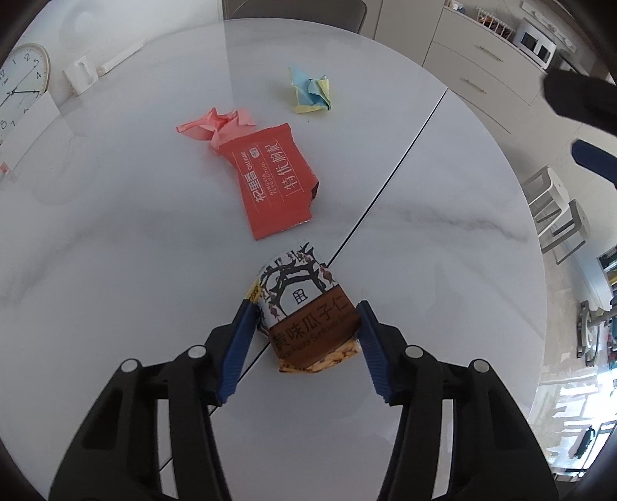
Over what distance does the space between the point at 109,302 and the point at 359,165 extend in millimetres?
214

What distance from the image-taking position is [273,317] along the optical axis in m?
0.11

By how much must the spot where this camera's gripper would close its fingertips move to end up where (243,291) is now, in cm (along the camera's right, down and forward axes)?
(-3.5, -1.1, 0.2)

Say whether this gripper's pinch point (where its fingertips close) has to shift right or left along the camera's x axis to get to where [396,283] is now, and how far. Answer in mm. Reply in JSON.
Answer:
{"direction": "right", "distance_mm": 58}

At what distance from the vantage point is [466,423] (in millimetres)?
46

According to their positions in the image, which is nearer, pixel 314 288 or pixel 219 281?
pixel 314 288

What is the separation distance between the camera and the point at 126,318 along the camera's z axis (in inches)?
4.69

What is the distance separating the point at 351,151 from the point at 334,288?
0.13 metres

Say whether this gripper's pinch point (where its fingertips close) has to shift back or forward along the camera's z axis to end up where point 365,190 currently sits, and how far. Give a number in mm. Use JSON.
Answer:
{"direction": "forward", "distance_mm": 37}

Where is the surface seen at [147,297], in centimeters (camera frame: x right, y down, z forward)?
(-10.0, 3.0, 12.6)

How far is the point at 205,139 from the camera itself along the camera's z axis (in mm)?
166

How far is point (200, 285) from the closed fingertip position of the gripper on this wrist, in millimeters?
63

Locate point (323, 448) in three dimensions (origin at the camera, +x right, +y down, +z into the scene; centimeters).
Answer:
(1.1, 11.0, 9.9)

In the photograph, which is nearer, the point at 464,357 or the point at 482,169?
the point at 464,357

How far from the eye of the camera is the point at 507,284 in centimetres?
14.4

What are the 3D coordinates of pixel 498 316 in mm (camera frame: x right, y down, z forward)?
(150, 51, 133)

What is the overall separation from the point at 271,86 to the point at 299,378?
0.28 metres

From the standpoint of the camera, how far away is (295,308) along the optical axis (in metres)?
0.11

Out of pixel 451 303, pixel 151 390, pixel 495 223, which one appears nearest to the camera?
pixel 151 390

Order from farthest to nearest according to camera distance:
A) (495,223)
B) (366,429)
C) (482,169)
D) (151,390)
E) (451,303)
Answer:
(482,169) > (495,223) > (451,303) > (366,429) > (151,390)

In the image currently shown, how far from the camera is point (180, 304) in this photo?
127 millimetres

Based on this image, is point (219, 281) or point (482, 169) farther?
point (482, 169)

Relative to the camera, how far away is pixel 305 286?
0.11 m

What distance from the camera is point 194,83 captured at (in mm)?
231

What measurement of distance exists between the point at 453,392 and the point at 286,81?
0.31 metres

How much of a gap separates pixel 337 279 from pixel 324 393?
67 mm
